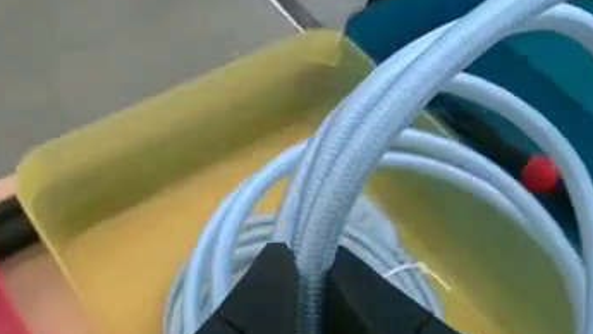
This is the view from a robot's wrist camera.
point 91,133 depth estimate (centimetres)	24.6
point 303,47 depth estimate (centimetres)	31.0
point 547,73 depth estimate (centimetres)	42.7
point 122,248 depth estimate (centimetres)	28.0
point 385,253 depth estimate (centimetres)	28.4
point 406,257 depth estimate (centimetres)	28.7
